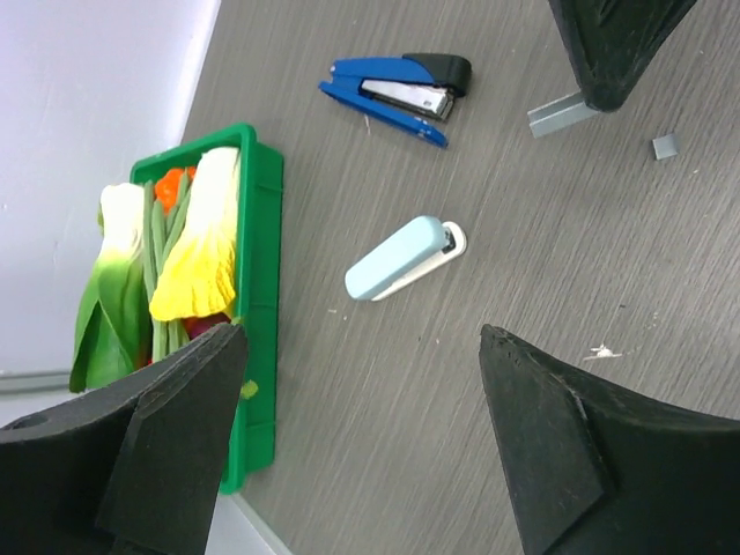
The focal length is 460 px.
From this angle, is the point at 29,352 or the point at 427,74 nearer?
the point at 427,74

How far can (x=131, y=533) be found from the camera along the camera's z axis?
78 mm

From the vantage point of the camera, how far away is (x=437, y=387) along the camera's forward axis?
0.374 metres

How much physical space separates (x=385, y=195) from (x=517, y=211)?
0.413 feet

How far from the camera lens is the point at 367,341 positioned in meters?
0.420

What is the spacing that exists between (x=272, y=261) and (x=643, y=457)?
1.471 feet

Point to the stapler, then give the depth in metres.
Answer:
(393, 95), 0.393 metres

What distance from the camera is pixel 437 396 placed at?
374 millimetres

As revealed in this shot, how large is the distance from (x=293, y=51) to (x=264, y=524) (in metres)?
0.523

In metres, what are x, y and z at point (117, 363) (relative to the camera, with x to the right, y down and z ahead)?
(-0.244, 0.081, 0.434)

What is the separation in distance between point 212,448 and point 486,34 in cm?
37.9

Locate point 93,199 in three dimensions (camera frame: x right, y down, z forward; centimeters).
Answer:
(-37.6, -10.9, 60.9)

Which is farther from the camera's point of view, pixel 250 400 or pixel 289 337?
pixel 289 337

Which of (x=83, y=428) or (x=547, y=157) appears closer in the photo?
(x=83, y=428)

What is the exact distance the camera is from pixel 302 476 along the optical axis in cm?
45.5

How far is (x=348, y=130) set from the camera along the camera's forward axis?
1.486 ft

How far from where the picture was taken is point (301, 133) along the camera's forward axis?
494 mm

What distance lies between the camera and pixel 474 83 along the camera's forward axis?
0.374 metres
